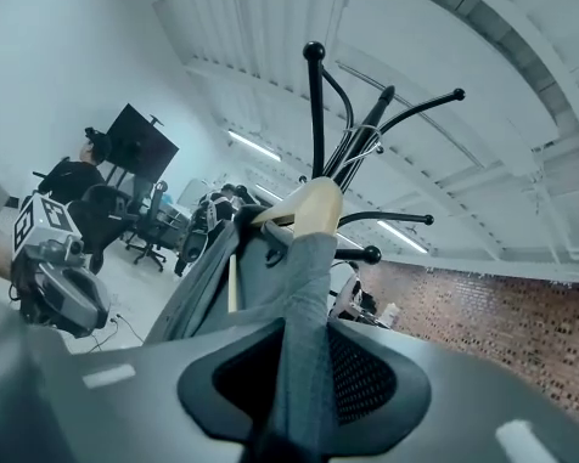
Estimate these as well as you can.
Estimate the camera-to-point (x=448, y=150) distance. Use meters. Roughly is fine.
Approx. 1.3 meters.
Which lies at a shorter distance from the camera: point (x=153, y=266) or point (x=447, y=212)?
Point (x=447, y=212).
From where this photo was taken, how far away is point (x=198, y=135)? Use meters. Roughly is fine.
Approx. 3.4 meters.
